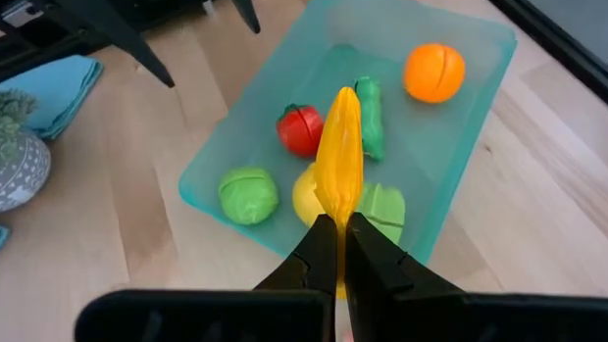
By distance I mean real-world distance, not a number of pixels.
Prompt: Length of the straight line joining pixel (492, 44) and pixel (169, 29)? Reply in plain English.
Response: The actual distance between pixel (492, 44) and pixel (169, 29) is close to 37.8 centimetres.

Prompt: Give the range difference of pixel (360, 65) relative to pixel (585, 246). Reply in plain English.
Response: The extra depth of pixel (360, 65) over pixel (585, 246) is 10.5 centimetres.

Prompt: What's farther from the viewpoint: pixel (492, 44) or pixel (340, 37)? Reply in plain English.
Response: For pixel (492, 44) versus pixel (340, 37), the deeper object is pixel (340, 37).

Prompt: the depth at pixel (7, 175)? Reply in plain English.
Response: The distance from the camera to pixel (7, 175) is 29.1 centimetres.

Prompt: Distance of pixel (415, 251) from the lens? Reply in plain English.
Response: The depth at pixel (415, 251) is 26.1 centimetres.

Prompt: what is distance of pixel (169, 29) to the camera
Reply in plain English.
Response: Pixel (169, 29) appears at a camera distance of 41.6 centimetres.

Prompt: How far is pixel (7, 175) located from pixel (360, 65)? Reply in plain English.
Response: From pixel (7, 175) to pixel (360, 65) it is 35.8 centimetres.

